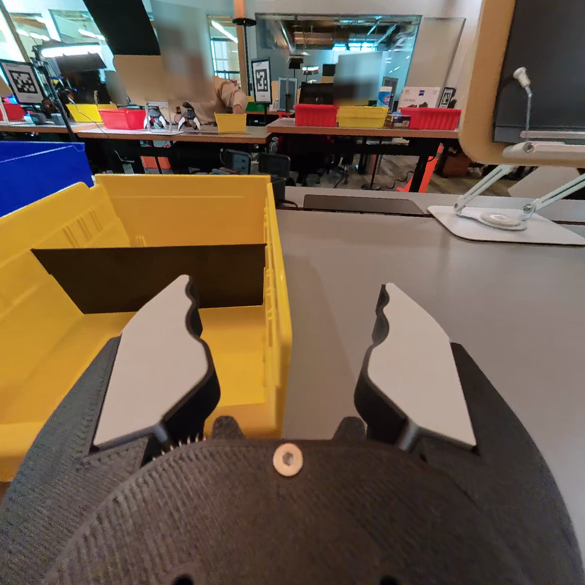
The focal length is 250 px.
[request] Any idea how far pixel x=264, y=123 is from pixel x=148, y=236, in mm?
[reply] 2854 millimeters
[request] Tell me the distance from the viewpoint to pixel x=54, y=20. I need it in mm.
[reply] 4645 millimeters
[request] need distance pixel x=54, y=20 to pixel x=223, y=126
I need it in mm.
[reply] 6413 millimeters
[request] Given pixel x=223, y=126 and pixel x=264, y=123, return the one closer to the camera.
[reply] pixel x=223, y=126
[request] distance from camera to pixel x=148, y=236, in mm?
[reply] 336 millimeters
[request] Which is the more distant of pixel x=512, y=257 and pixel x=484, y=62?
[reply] pixel x=512, y=257
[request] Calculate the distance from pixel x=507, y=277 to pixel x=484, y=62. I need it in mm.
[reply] 278 millimeters
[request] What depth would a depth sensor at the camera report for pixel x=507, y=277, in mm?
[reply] 333 millimeters
